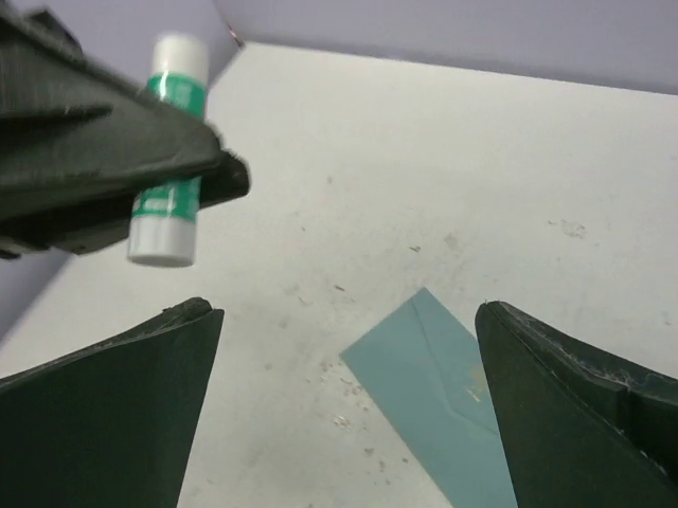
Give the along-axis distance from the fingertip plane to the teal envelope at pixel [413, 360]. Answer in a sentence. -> The forward distance from the fingertips along the tool axis to the teal envelope at pixel [413, 360] is 12.1 cm.
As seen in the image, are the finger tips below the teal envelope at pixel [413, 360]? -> No.
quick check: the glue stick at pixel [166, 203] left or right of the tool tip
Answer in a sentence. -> With the gripper as reference, the glue stick at pixel [166, 203] sits to the left.
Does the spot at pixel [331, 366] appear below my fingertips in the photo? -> Yes.
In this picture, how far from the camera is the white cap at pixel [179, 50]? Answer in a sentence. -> The distance from the camera to the white cap at pixel [179, 50] comes out to 14.7 cm.
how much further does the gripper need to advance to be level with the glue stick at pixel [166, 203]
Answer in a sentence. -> To be level with the glue stick at pixel [166, 203], the gripper must still advance 1.6 cm.
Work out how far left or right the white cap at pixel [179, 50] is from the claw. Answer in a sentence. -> The lateral offset of the white cap at pixel [179, 50] from the gripper fingertips is 5.3 cm left.
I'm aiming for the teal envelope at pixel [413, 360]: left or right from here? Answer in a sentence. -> Measured against the claw, the teal envelope at pixel [413, 360] lies right.
